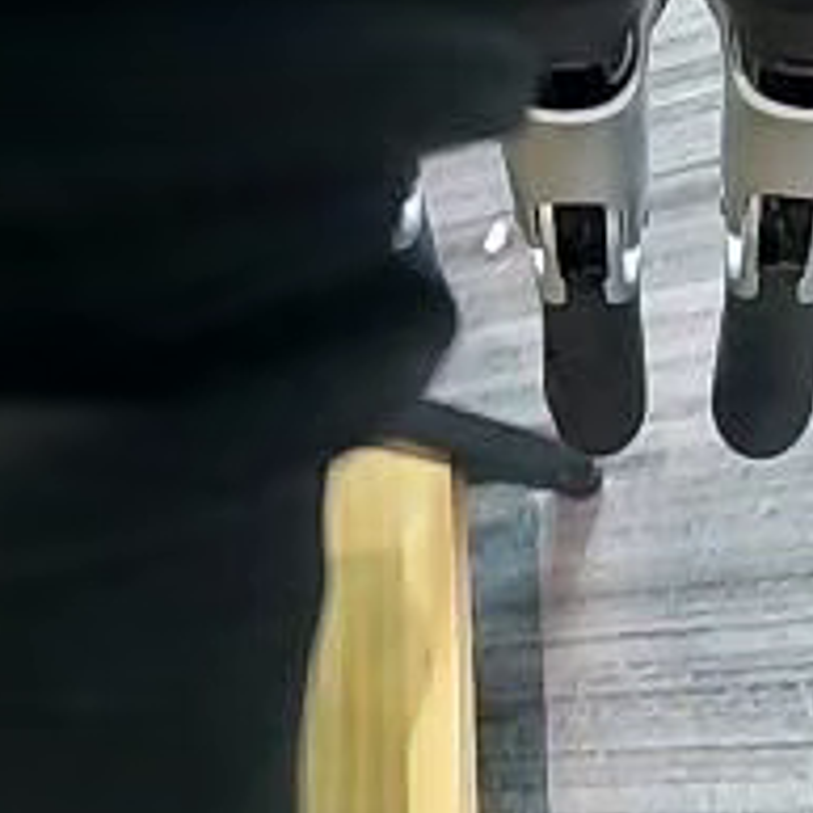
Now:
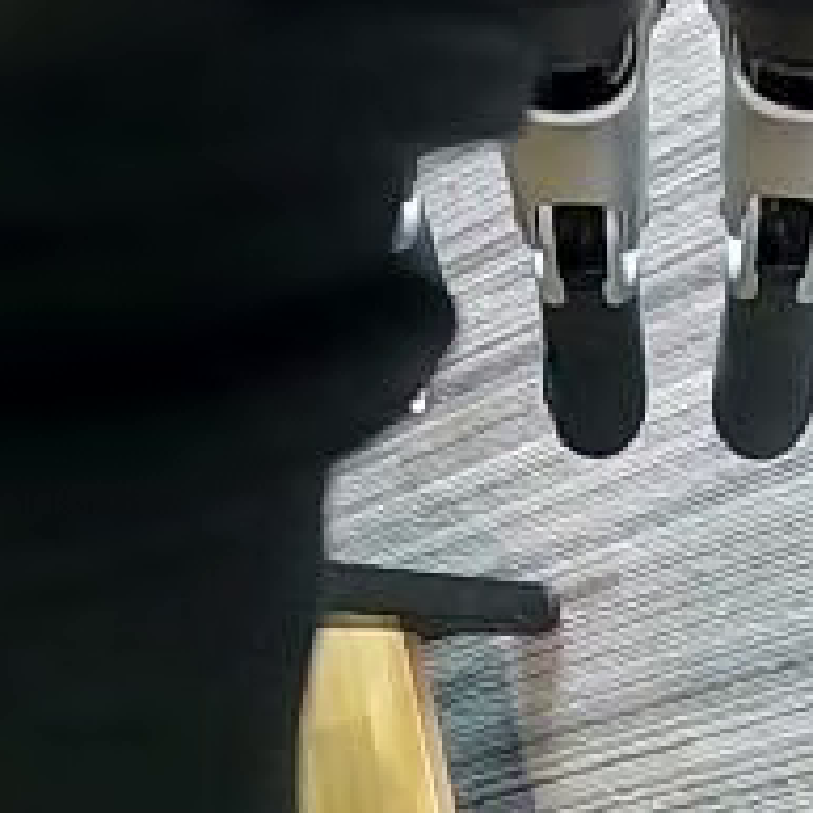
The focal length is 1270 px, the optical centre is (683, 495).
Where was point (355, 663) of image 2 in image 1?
[396, 492]
